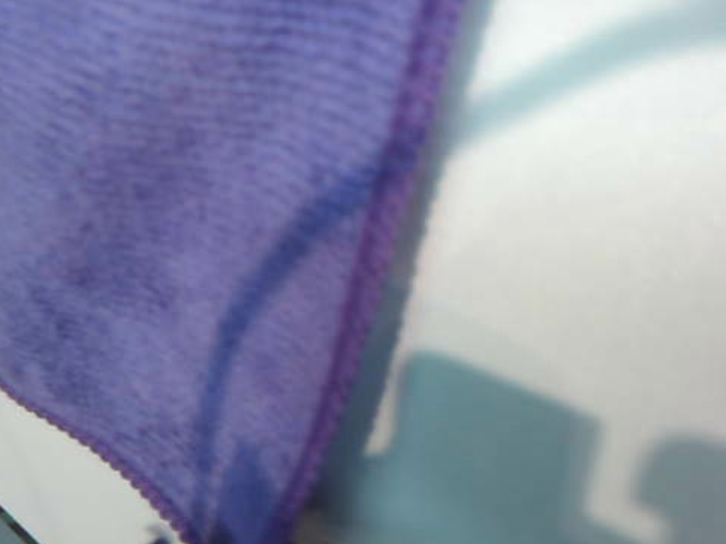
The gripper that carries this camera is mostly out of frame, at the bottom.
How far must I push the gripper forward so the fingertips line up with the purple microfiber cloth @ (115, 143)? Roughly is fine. 3cm
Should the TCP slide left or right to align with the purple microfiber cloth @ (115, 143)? Left
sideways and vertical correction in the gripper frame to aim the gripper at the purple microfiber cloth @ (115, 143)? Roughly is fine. Left 2cm; up 5cm
